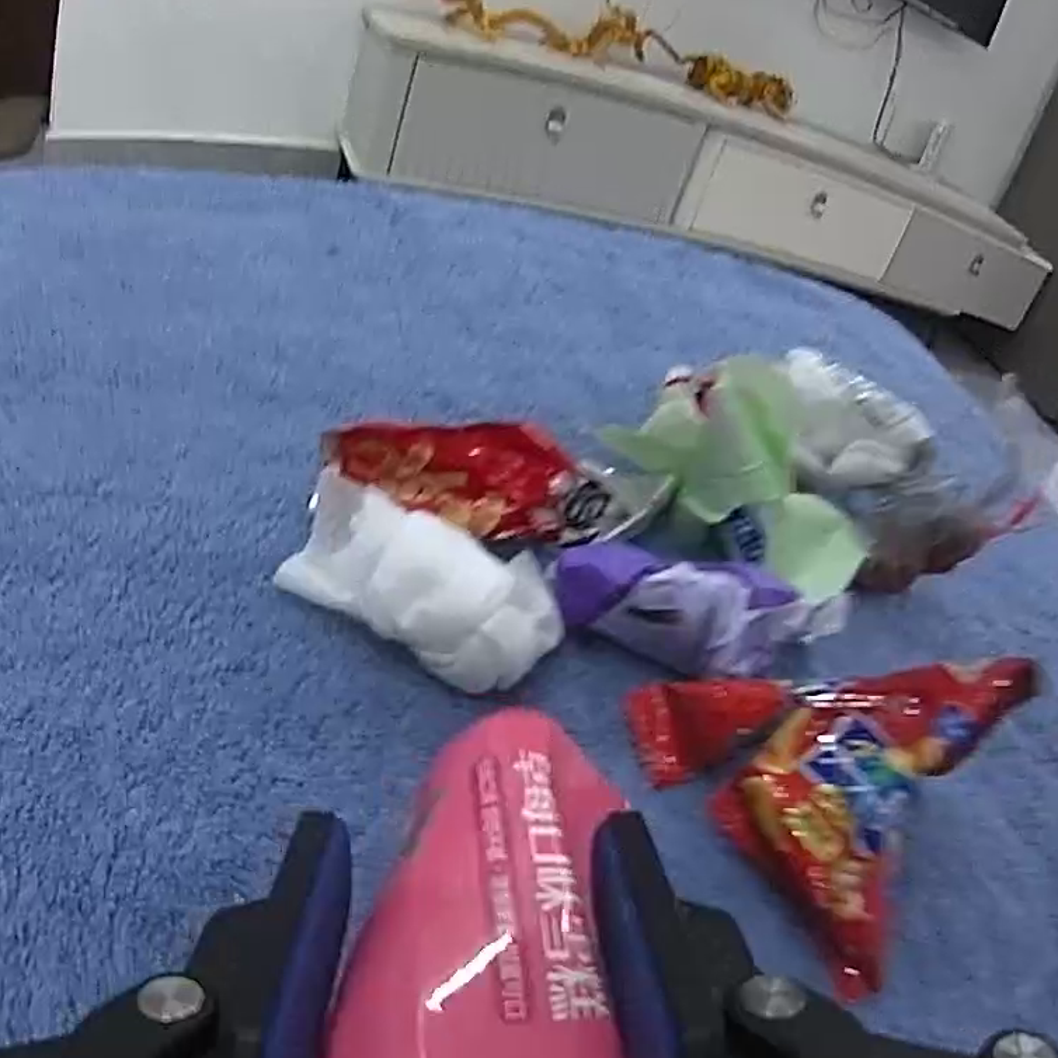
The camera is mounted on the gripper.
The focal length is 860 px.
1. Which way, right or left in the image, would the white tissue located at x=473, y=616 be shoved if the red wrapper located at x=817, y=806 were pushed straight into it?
left
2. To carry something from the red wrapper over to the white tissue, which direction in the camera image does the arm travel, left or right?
left
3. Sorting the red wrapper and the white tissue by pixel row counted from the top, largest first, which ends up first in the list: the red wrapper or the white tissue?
the red wrapper
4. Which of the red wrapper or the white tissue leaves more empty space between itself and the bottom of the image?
the white tissue
